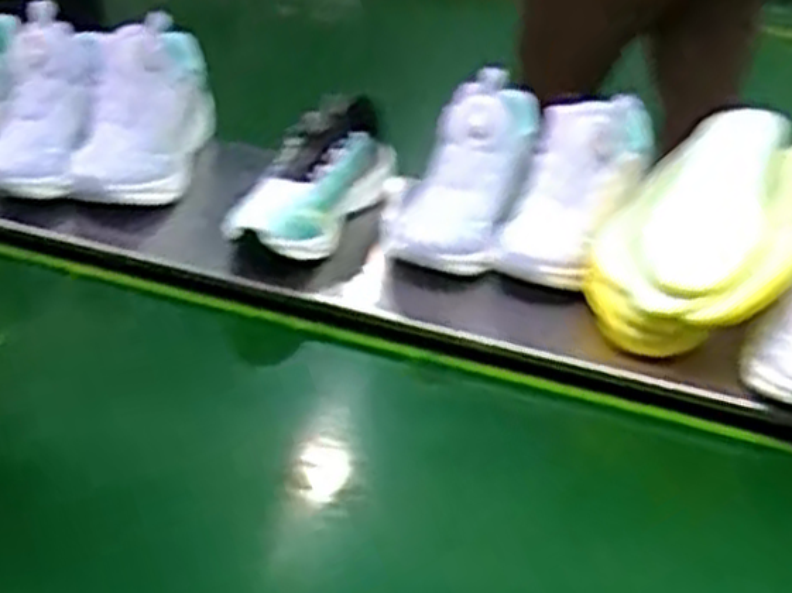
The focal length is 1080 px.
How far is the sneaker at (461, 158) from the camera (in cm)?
95.3
